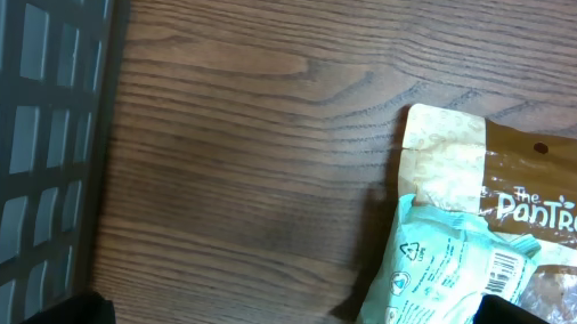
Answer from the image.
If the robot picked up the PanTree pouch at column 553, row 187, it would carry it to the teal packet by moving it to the left in the frame.
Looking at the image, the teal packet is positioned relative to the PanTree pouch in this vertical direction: down.
